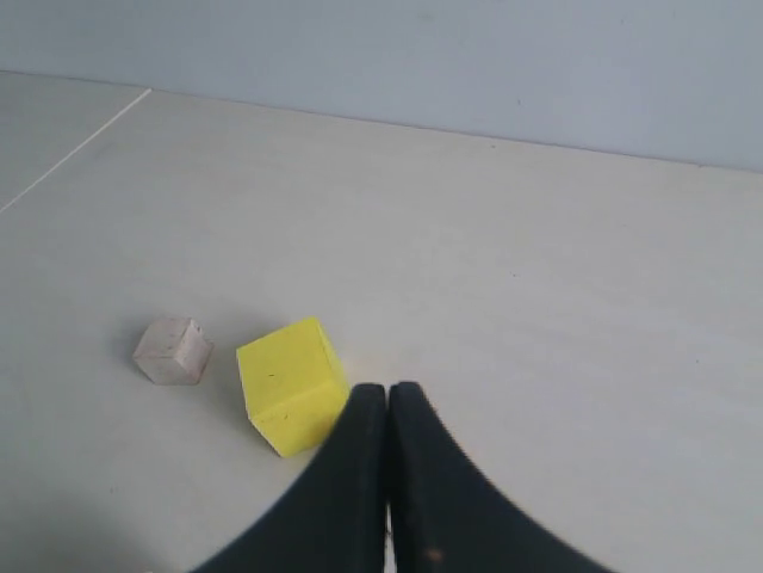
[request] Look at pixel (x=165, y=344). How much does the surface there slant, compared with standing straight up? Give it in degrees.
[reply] 89 degrees
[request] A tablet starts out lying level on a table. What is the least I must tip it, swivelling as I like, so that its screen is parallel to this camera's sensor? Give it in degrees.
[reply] 44 degrees
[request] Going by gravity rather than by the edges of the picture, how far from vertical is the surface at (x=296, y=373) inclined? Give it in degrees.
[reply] 89 degrees
